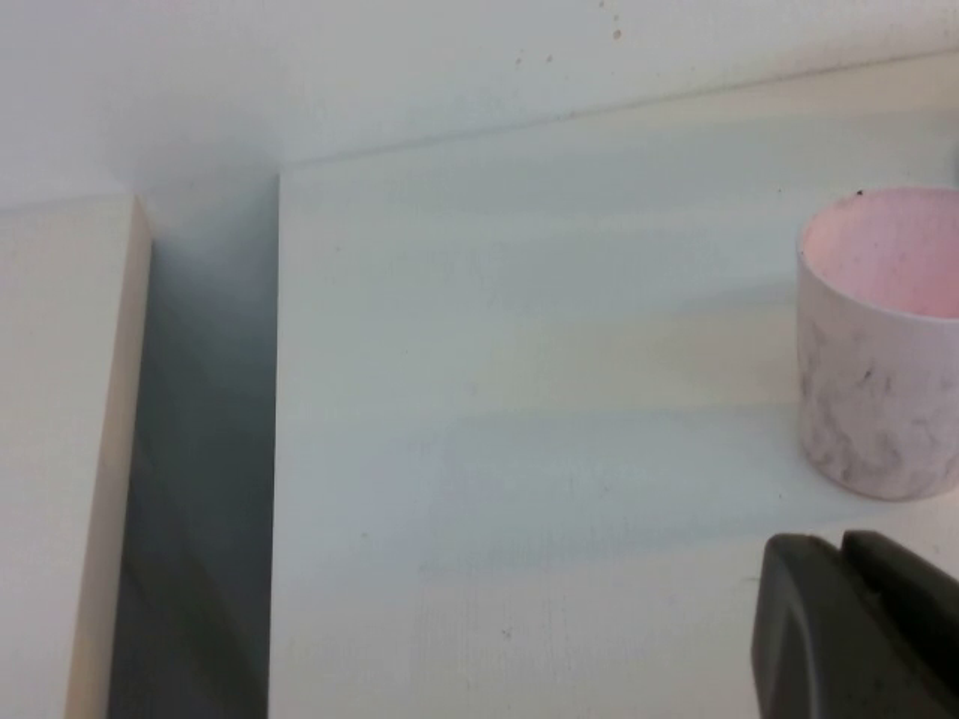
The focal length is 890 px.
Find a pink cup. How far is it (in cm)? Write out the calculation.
Pixel: (880, 250)
Opposite edges: (878, 190), (878, 496)
Span in pixels = 496 - 190 = 306 px
Physical span ≈ 10.1 cm
Depth = focal length · physical span / span in pixels = 890 · 10.1 / 306 = 29.4 cm
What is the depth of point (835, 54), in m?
0.56
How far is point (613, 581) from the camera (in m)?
0.29
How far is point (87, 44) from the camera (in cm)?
47.3
